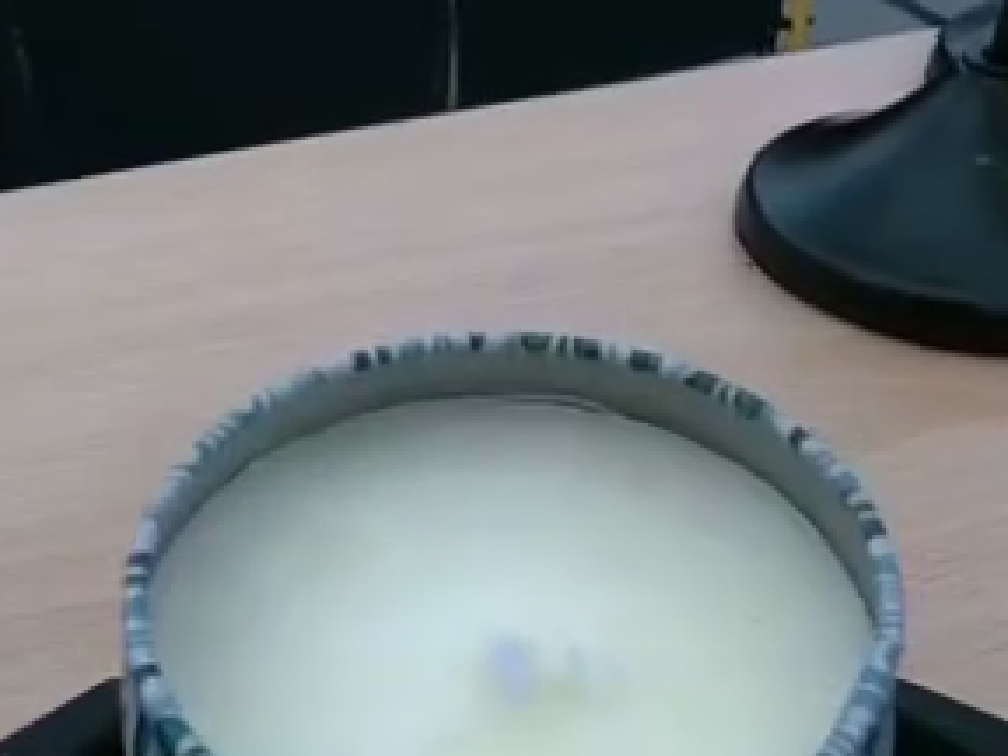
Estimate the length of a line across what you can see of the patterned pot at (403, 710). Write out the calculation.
Actual size ≈ 5.5 cm
Edges: (127, 710), (890, 710)
Size in the image = 890 - 127 = 763 px
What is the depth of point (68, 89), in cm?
200.6
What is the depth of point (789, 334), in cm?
17.0
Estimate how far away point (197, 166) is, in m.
0.215
